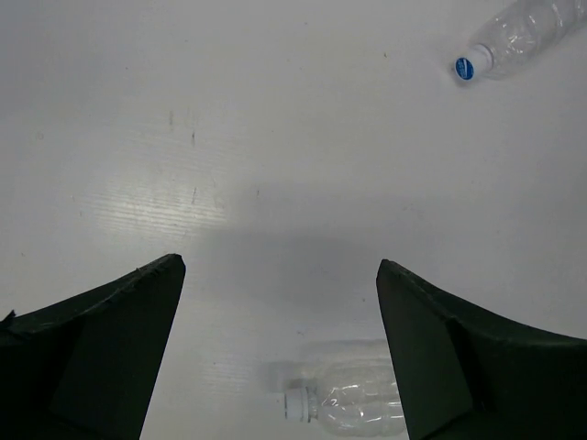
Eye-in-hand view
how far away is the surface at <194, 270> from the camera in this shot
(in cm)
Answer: 36.6
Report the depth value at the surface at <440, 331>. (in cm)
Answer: 8.6
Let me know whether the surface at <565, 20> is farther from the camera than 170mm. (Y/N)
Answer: Y
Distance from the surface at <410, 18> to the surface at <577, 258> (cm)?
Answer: 34.7
